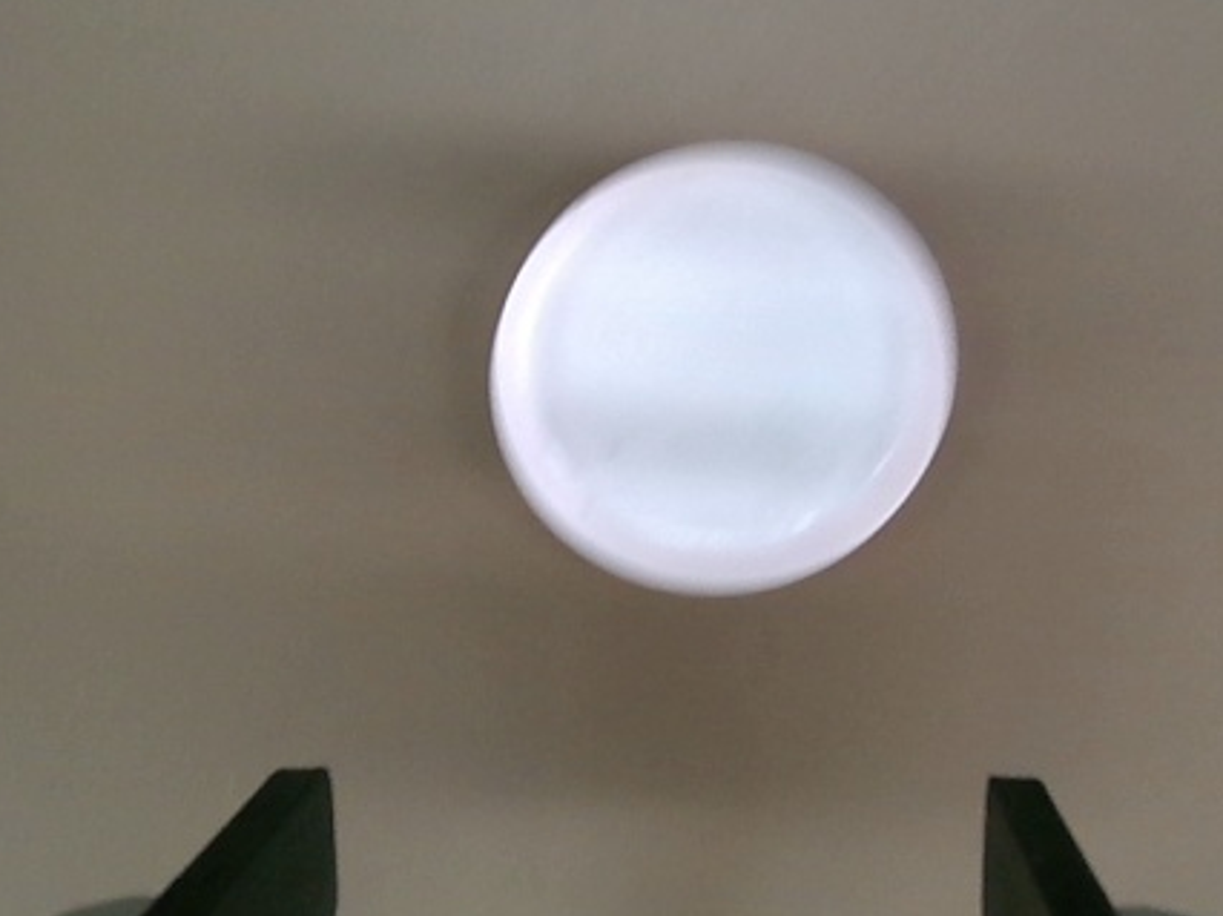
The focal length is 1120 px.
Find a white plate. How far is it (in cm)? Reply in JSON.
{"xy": [724, 351], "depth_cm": 46.2}
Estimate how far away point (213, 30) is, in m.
0.41
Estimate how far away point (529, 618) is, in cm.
49.7
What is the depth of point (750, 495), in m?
0.48
